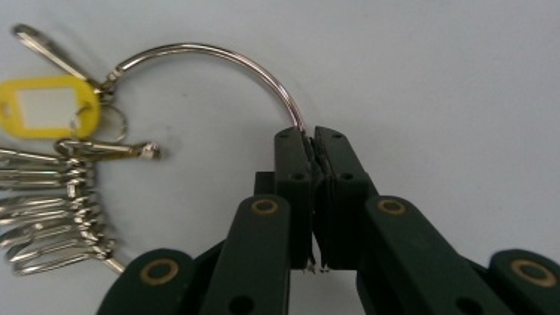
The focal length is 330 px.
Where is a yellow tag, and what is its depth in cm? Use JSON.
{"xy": [39, 103], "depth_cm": 11.1}
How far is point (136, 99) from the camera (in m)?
0.117
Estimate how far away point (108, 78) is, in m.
0.114
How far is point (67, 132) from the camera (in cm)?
11.2
